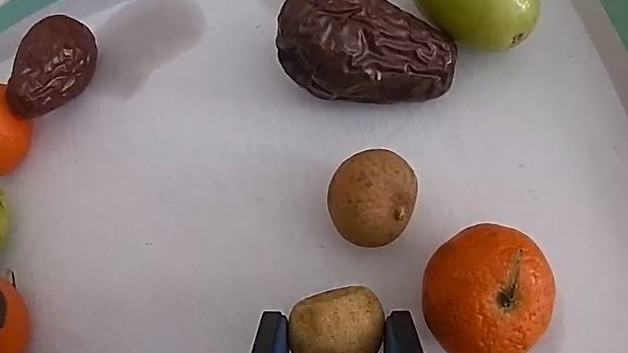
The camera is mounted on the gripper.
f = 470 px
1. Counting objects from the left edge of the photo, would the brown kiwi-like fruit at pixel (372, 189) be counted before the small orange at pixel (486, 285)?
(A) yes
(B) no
(A)
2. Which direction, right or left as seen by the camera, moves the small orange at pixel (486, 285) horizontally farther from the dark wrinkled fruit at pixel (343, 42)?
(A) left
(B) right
(B)
